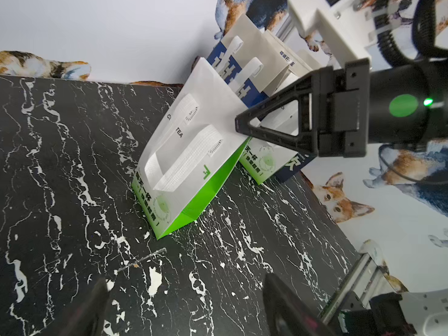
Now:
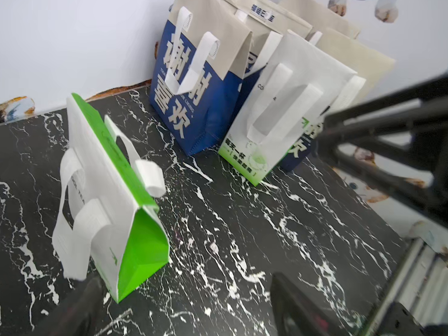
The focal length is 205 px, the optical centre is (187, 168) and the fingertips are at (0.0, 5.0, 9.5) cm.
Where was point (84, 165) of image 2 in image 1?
[201, 106]
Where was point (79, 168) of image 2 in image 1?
[198, 106]
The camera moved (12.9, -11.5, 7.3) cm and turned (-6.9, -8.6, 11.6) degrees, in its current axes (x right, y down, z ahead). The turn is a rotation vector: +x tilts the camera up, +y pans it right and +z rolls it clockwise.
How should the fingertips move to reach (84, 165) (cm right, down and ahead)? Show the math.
Match in image 1: (201, 106)
Lens distortion: small
With the camera's turn undone = (201, 106) rotated by (6.9, 8.6, -11.6) degrees = (217, 72)
Disparity in x = 217 - 84 = 133 px
Pixels from centre = 217 - 187 = 30 px
Depth = (focal length * move right - pixels from centre * move ahead) / disparity = (205 * 12.9 - 30 * 7.3) / 133 = (2644.5 - 219) / 133 = 2425.5 / 133 = 18.2 cm
Right of the camera = (x - centre x) * depth / focal length = (84 - 187) * 18.2 / 205 = -9.1 cm
Down from the camera = (y - centre y) * depth / focal length = (165 - 168) * 18.2 / 205 = -0.3 cm
From the fingertips = (right, down, depth) - fingertips = (-9.1, -0.3, 18.2) - (0.0, 5.0, 9.5) = (-9.1, -5.3, 8.7) cm
Between the fingers? no
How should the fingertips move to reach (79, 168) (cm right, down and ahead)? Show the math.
Match in image 1: (198, 106)
Lens distortion: small
With the camera's turn undone = (198, 106) rotated by (6.9, 8.6, -11.6) degrees = (214, 73)
Disparity in x = 214 - 79 = 135 px
Pixels from centre = 214 - 187 = 27 px
Depth = (focal length * move right - pixels from centre * move ahead) / disparity = (205 * 12.9 - 27 * 7.3) / 135 = (2644.5 - 197.1) / 135 = 2447.4 / 135 = 18.1 cm
Right of the camera = (x - centre x) * depth / focal length = (79 - 187) * 18.1 / 205 = -9.5 cm
Down from the camera = (y - centre y) * depth / focal length = (168 - 168) * 18.1 / 205 = 0.0 cm
From the fingertips = (right, down, depth) - fingertips = (-9.5, 0.0, 18.1) - (0.0, 5.0, 9.5) = (-9.5, -5.0, 8.6) cm
Between the fingers? no
